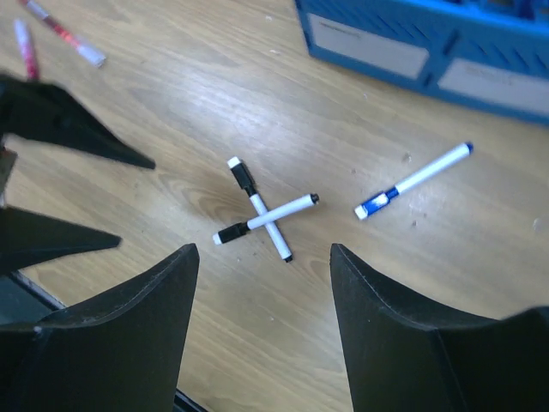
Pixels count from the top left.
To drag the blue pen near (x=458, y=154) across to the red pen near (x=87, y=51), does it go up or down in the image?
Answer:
up
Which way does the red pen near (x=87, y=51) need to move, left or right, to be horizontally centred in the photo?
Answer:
right
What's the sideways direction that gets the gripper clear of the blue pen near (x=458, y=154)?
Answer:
left
